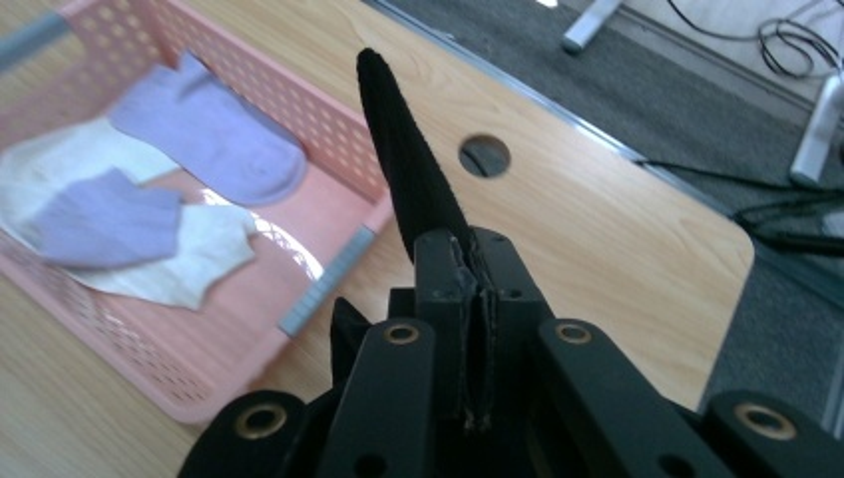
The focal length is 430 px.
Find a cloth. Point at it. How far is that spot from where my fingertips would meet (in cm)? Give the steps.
Where the fingertips would meet: pixel (455, 263), depth ~ 11.2 cm
Cloth: pixel (180, 112), depth ~ 37.5 cm
Forward = object depth - fingertip depth = 37.5 - 11.2 = 26.3 cm
Right of the fingertips ~ -21.9 cm
Down from the fingertips ~ -11.6 cm
Straight-line distance = sqrt(forward**2 + right**2 + down**2) = sqrt(26.3**2 + (-21.9)**2 + (-11.6)**2) = 36.1 cm
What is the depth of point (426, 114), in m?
0.412
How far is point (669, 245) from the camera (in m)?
0.377
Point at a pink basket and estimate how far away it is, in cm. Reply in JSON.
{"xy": [192, 355], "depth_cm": 30.8}
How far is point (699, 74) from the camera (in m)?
1.315
